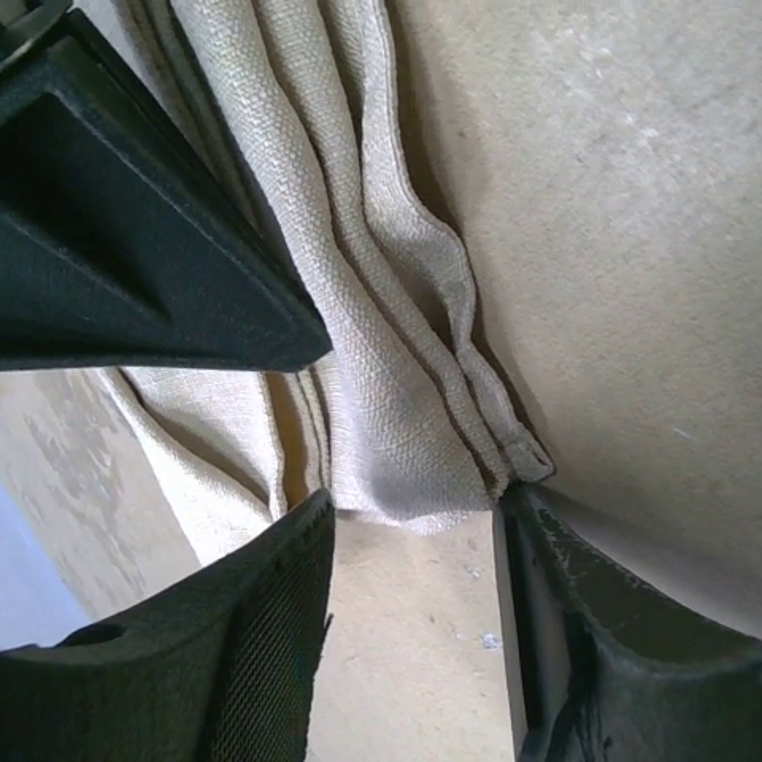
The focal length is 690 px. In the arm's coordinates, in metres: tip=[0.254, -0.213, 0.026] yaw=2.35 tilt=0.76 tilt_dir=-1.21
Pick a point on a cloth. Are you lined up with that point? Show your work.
Cloth: at (388, 427)
Going straight down, the gripper lands at: (436, 494)
Offset right in the picture ≈ -0.009 m
Offset up in the picture ≈ 0.016 m
Picture right, in the arm's axes = (cos(yaw), sin(yaw)) = (cos(2.35), sin(2.35)) = (-0.703, 0.711)
Picture up, in the arm's axes = (-sin(yaw), cos(yaw)) = (-0.711, -0.703)
Move = offset right × picture right + offset up × picture up = -0.009 × (-0.703, 0.711) + 0.016 × (-0.711, -0.703) = (-0.005, -0.018) m
New position = tip + move = (0.254, -0.213) + (-0.005, -0.018) = (0.249, -0.231) m
Distance to move = √((-0.005)² + (-0.018)²) = 0.019 m
Lined up (within 0.02 m)? 0.019 < 0.02, so yes
